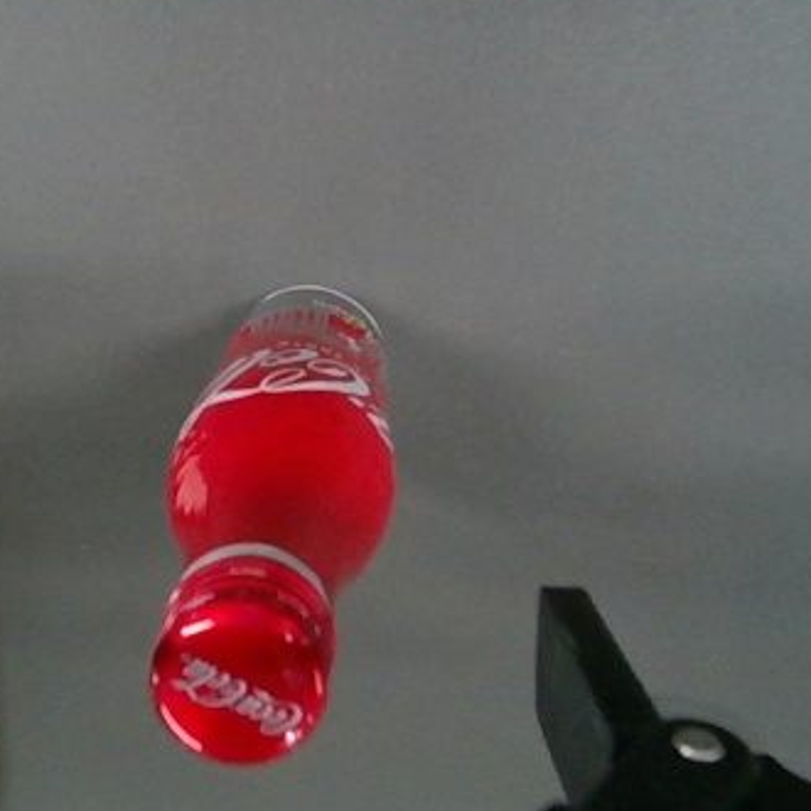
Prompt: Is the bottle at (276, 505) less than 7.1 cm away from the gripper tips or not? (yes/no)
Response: Yes

